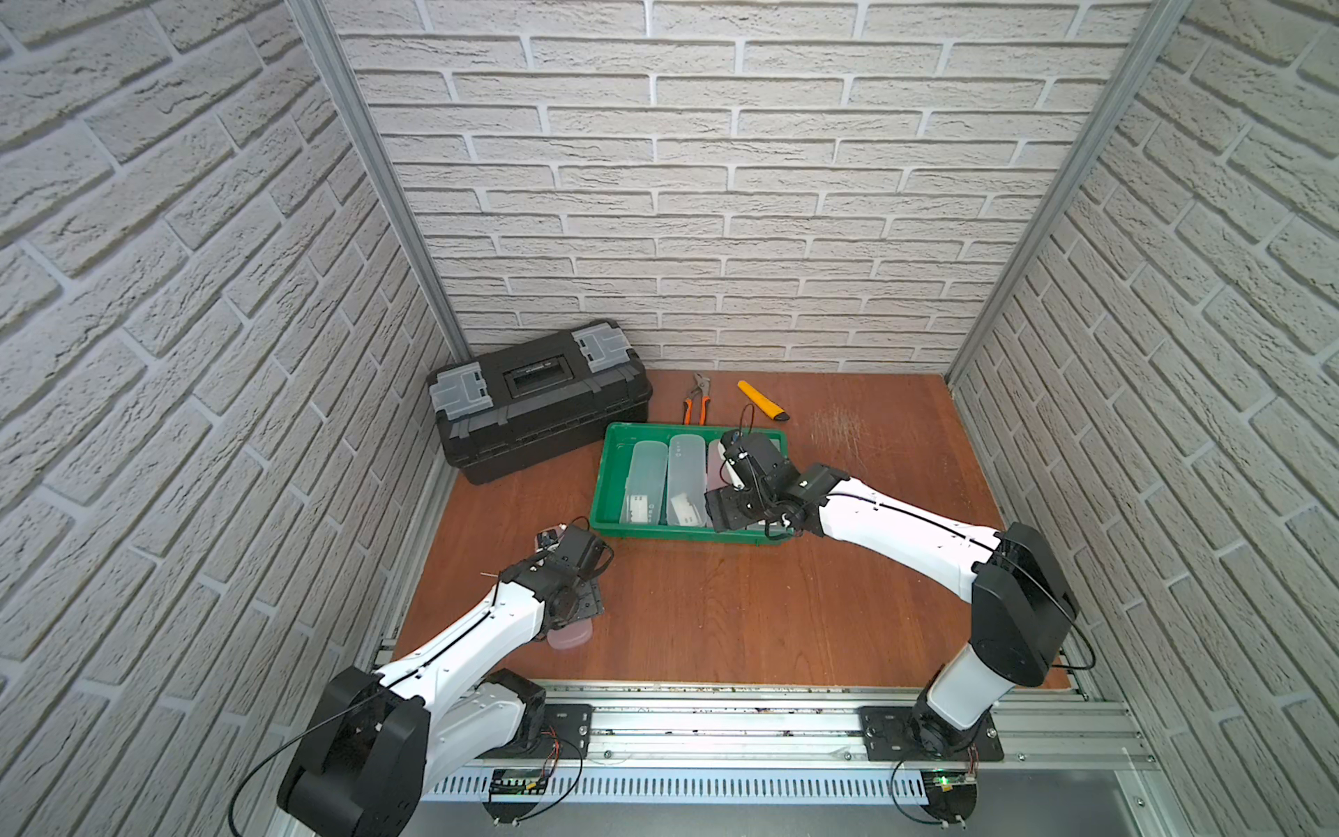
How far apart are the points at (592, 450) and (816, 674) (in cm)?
60.1
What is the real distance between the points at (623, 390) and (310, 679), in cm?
66.9
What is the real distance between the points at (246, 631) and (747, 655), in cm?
69.2
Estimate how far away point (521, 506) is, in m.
1.006
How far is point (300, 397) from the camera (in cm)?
71.1
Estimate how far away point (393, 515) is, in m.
0.964
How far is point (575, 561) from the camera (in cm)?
68.6
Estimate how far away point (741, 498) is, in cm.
76.4
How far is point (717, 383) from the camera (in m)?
1.218
